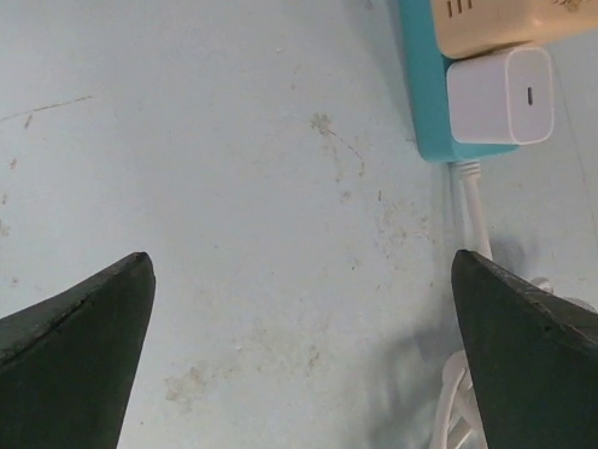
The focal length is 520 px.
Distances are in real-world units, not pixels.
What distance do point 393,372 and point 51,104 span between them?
22.6 cm

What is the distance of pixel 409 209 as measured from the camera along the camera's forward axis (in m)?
0.295

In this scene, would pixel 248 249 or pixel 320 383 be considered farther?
pixel 320 383

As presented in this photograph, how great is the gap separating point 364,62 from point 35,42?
0.524ft

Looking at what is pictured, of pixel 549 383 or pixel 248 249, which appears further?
pixel 248 249

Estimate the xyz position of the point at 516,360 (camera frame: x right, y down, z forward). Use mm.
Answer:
(44, 27, 104)

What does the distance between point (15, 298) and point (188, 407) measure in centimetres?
9.5

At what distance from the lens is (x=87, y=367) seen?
0.345ft

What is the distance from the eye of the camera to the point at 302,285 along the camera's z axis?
0.276 meters

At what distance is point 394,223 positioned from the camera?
11.51 inches

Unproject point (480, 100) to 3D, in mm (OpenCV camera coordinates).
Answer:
(85, -58, 238)

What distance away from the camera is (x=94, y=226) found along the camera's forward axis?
0.237 metres

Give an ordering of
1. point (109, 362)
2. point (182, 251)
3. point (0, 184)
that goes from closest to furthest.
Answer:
point (109, 362) → point (0, 184) → point (182, 251)

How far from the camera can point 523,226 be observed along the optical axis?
0.326 metres

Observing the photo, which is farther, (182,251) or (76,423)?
(182,251)

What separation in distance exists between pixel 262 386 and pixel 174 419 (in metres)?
0.046

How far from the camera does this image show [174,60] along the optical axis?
0.794ft

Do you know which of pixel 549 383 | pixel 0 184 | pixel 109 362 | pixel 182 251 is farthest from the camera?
pixel 182 251

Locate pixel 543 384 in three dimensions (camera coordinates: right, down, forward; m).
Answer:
(0.044, 0.028, 0.092)

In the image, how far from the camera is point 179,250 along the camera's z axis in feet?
0.825

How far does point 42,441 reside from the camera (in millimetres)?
89

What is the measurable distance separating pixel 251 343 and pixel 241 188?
0.259 ft

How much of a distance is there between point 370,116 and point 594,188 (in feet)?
0.585
